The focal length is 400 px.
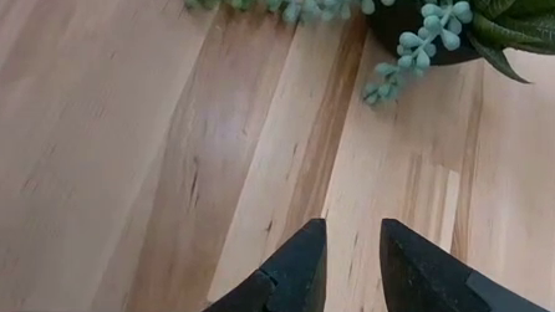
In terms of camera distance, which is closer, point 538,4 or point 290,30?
point 538,4

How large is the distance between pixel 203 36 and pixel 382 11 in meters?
0.101

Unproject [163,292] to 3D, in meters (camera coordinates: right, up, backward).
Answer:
(-0.049, -0.060, -0.180)

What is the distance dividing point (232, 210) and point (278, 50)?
0.094 metres

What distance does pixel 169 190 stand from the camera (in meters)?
0.192

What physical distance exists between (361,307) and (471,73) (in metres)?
0.182

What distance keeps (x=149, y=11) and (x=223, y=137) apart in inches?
2.87

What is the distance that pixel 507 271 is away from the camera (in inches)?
9.59

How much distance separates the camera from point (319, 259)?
79mm

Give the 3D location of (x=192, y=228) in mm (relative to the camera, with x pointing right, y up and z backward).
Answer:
(-39, -33, -191)

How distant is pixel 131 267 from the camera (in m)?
0.179

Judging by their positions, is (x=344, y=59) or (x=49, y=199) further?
(x=344, y=59)

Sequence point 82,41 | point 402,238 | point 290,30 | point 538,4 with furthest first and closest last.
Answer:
point 290,30, point 82,41, point 538,4, point 402,238

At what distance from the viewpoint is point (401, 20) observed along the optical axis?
220mm

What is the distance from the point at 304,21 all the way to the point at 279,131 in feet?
0.233

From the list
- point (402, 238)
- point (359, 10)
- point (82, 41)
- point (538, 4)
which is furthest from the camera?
point (359, 10)

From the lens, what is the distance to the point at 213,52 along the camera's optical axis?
0.711 feet

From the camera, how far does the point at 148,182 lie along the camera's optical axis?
0.190 metres

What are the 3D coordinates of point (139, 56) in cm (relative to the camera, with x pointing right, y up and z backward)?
(-6.6, 4.8, -20.4)

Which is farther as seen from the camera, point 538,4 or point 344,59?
point 344,59

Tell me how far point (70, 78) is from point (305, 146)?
115 mm

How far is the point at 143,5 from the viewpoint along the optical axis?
0.693 ft

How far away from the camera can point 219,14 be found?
22.4cm
